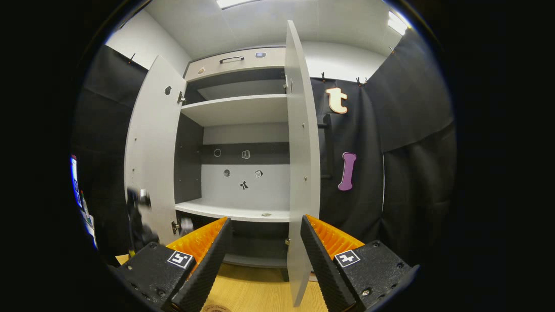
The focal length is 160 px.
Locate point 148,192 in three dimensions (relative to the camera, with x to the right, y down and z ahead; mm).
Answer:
(-405, 123, 337)

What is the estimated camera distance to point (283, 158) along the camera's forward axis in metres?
0.748

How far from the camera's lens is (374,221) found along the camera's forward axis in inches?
36.24

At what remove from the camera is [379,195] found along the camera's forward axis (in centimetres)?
95.0

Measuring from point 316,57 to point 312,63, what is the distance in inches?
5.41

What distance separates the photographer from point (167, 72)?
0.364 metres

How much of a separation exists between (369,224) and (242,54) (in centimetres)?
149.5

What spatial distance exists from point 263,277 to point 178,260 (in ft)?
1.824

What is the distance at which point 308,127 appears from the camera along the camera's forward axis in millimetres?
228

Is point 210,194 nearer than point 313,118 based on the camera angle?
No

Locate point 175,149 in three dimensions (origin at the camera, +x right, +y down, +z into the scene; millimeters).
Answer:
(-408, -39, 519)

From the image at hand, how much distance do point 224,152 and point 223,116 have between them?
228 millimetres

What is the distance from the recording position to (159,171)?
412mm

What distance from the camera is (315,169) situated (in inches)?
8.40

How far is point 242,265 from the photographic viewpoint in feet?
1.312

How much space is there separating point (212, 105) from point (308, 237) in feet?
1.891

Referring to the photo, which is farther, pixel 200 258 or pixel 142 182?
pixel 142 182

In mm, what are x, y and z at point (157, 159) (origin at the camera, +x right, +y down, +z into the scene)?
(-406, 6, 400)

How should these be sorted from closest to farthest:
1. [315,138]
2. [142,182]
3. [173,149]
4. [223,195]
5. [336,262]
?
[336,262] < [315,138] < [142,182] < [173,149] < [223,195]

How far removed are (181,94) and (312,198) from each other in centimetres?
65.7

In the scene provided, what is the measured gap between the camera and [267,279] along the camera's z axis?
37.2 cm

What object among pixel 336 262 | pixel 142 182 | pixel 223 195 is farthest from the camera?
pixel 223 195

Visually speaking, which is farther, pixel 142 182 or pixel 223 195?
pixel 223 195
